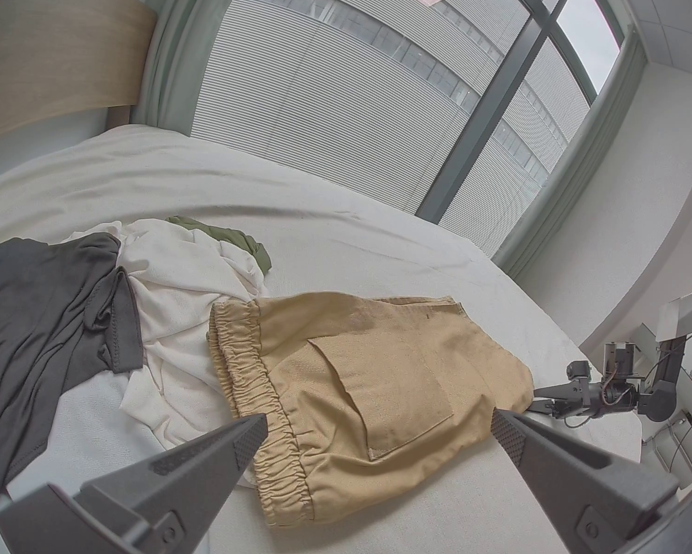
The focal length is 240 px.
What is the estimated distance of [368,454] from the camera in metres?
0.143

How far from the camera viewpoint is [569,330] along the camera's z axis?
1333 millimetres

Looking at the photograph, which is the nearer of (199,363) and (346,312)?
(199,363)

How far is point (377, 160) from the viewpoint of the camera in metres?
1.218

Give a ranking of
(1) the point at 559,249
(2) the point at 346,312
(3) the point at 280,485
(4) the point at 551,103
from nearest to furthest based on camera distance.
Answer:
(3) the point at 280,485 → (2) the point at 346,312 → (4) the point at 551,103 → (1) the point at 559,249

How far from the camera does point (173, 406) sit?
0.444 ft

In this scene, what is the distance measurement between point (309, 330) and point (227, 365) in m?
0.087

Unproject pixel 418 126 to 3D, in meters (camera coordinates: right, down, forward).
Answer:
(0.374, -0.827, 1.154)

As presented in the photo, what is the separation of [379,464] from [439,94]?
5.029ft

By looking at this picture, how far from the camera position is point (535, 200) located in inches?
54.60

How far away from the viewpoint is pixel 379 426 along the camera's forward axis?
0.152m

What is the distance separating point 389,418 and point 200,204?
1.456ft

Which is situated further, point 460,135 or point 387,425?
point 460,135

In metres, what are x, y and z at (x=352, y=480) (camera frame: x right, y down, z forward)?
(0.001, 0.135, 0.127)

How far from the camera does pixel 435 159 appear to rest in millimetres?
1290

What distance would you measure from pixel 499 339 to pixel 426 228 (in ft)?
2.540

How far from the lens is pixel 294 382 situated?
0.525ft

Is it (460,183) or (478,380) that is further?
(460,183)

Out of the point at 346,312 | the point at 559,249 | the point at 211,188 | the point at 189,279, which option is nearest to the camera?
the point at 189,279

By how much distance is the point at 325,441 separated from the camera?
13.6 cm

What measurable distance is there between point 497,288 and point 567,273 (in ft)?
4.258

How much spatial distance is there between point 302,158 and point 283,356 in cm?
114.2

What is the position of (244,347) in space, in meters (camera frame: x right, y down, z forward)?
(-0.070, 0.047, 0.157)
